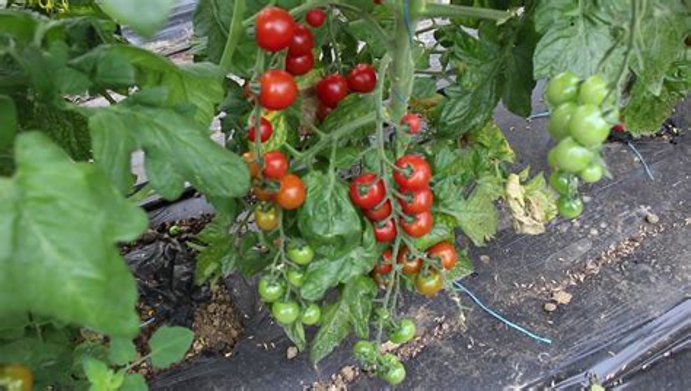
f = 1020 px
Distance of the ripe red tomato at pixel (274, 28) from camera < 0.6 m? nope
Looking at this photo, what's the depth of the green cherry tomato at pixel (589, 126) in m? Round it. 0.67 m
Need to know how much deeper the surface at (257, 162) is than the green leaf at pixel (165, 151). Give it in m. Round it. 0.13 m
